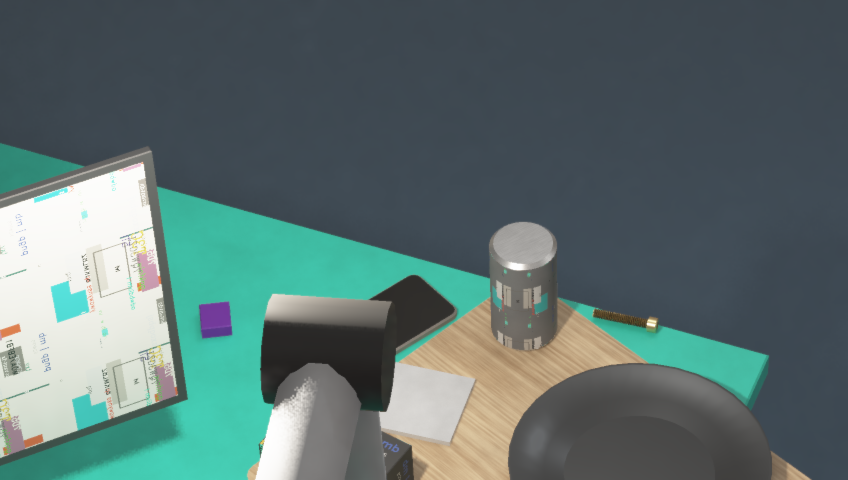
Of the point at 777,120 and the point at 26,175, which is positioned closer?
the point at 26,175

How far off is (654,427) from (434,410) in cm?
21.3

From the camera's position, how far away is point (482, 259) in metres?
4.000

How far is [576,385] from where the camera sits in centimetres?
263.9

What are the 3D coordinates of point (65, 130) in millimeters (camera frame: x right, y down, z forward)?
(-558, -170, 4233)

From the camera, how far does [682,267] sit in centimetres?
397.4

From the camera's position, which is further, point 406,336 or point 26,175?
point 26,175

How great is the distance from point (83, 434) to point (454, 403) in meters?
0.388

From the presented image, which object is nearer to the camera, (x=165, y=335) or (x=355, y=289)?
(x=165, y=335)

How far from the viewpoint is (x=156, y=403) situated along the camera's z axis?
8.098ft

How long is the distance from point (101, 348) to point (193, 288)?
0.393m

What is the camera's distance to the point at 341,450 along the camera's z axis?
188.7cm

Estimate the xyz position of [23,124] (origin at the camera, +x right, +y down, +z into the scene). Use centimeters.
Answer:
(-62.6, -18.0, 424.7)

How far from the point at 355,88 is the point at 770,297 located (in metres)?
0.773

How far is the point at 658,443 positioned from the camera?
2.603 metres

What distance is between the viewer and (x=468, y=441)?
8.591 ft

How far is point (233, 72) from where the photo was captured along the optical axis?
14.160 ft
